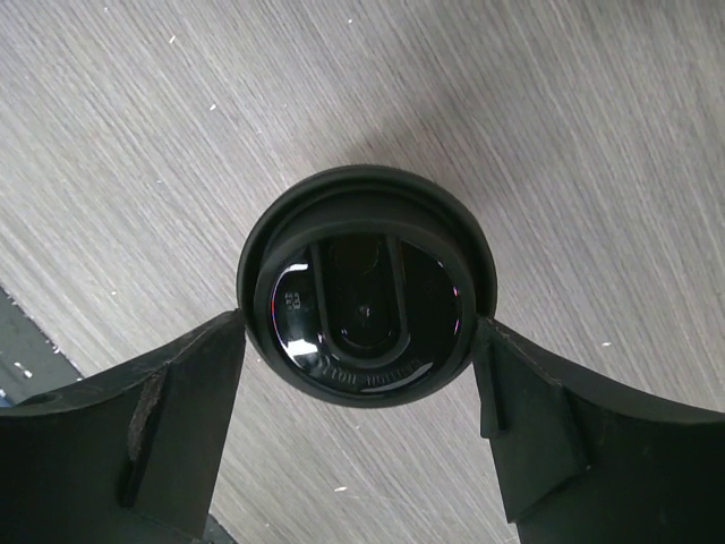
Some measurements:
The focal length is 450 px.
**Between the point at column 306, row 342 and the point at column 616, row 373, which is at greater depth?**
The point at column 616, row 373, by depth.

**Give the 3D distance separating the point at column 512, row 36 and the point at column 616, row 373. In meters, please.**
Just about 0.195 m.

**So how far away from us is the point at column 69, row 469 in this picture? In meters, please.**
Estimated at 0.062 m.

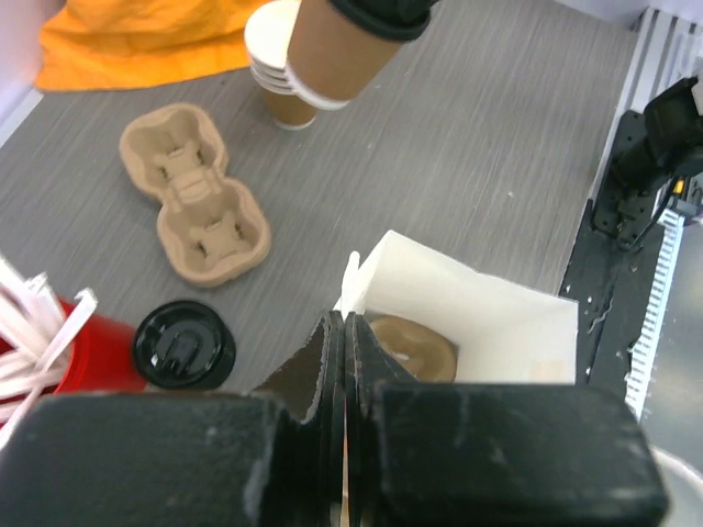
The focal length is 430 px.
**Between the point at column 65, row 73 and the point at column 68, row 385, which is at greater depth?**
The point at column 65, row 73, by depth.

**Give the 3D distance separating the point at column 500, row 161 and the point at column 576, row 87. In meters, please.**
Just about 0.182 m.

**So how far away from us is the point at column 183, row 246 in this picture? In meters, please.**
Estimated at 0.448 m.

